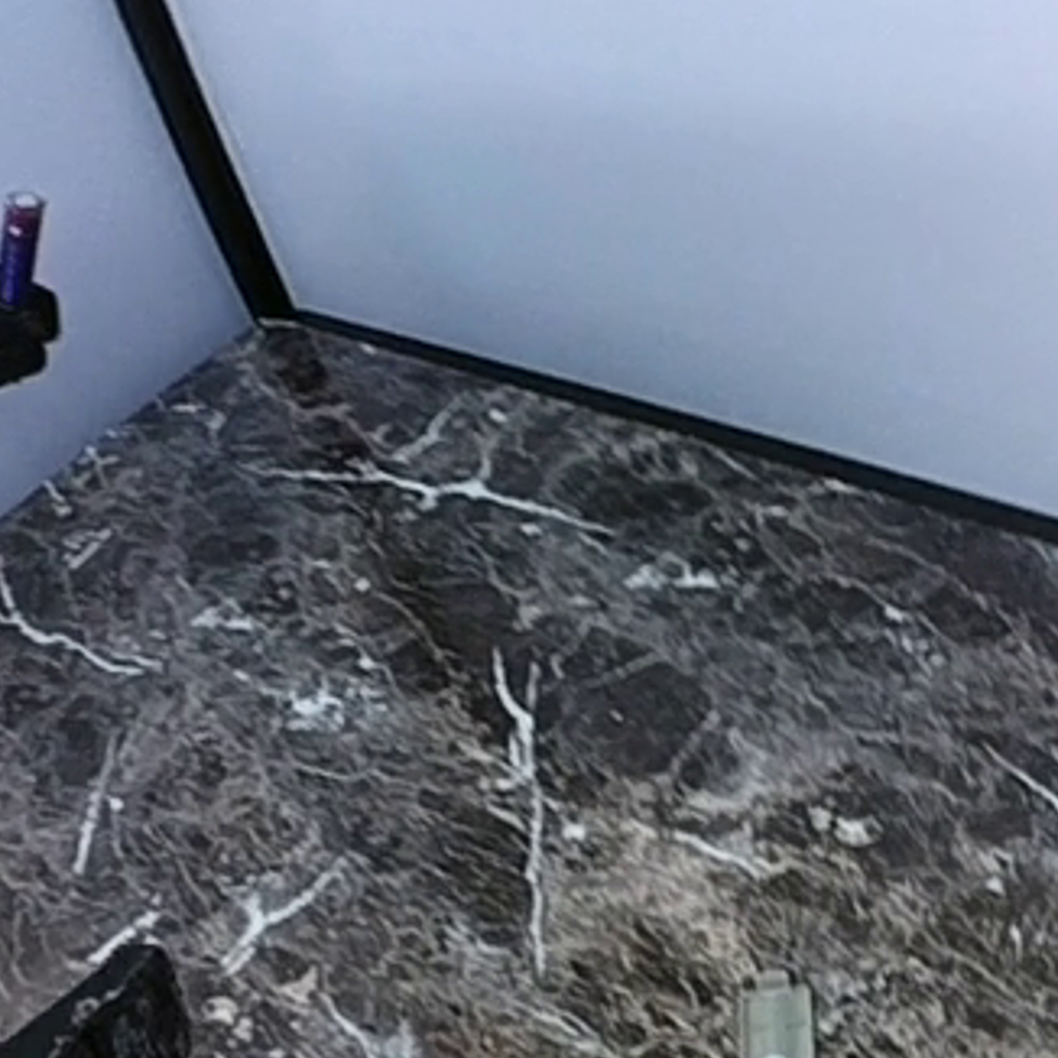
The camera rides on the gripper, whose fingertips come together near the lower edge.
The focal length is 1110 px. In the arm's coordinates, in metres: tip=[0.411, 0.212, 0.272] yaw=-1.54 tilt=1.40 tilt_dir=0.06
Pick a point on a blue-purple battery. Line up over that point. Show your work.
Blue-purple battery: pixel (21, 209)
Going straight down, the gripper lands: below the image
Error right in the image ≈ -0.150 m
Error up in the image ≈ 0.184 m
Image right, in the arm's axes = (cos(yaw), sin(yaw)) = (cos(-1.54), sin(-1.54)) = (0.031, -1.000)
Image up, in the arm's axes = (-sin(yaw), cos(yaw)) = (1.000, 0.031)
Move = error right × image right + error up × image up = -0.150 × (0.031, -1.000) + 0.184 × (1.000, 0.031) = (0.179, 0.156) m
Target = tip + move = (0.411, 0.212) + (0.179, 0.156) = (0.590, 0.368) m
Distance to move = √(0.179² + 0.156²) = 0.237 m
Lined up to begin with (within 0.02 m)? 0.237 ≥ 0.02, so no
